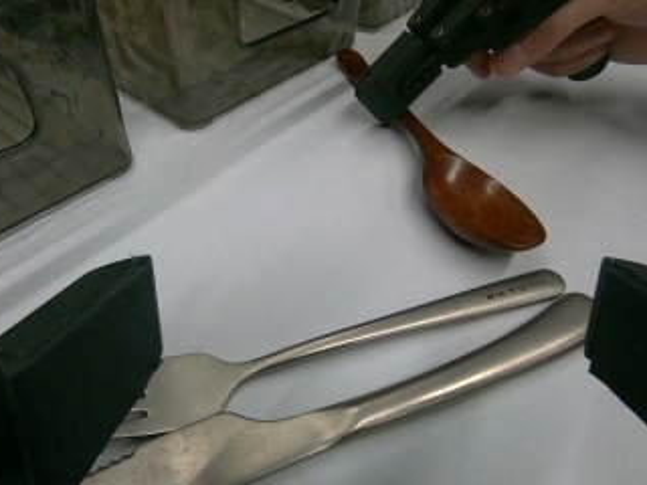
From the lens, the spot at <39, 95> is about 6.0 inches away.
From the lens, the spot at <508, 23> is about 7.7 inches away.
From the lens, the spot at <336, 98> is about 10.1 inches away.
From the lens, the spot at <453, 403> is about 5.3 inches away.
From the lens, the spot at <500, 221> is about 6.9 inches away.
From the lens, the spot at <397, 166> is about 8.6 inches away.
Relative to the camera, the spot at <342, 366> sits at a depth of 5.6 inches.
